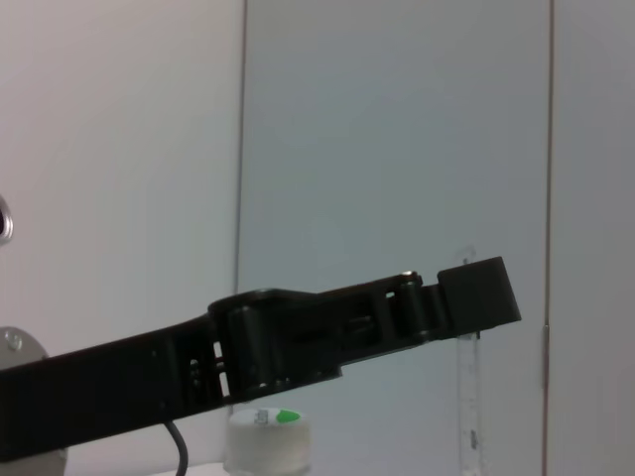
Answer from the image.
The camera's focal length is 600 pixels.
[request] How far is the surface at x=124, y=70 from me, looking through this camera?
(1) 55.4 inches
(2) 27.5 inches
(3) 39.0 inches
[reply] (2) 27.5 inches
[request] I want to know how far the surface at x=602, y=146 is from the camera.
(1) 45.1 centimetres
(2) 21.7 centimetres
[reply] (1) 45.1 centimetres
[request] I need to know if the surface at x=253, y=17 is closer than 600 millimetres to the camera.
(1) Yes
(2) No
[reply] (2) No
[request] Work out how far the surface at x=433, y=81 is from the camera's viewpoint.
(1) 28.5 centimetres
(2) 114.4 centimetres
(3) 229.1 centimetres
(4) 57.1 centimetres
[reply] (4) 57.1 centimetres
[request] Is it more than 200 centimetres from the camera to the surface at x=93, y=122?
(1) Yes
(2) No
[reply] (2) No
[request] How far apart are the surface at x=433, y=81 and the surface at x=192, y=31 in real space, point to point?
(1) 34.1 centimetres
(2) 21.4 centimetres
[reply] (1) 34.1 centimetres
